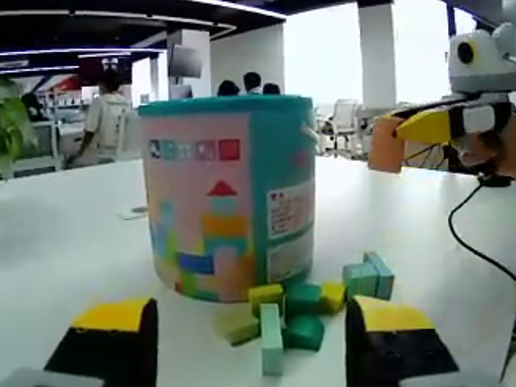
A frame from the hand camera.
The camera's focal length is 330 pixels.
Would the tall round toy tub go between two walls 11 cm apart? No
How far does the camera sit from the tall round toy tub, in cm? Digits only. 29.1
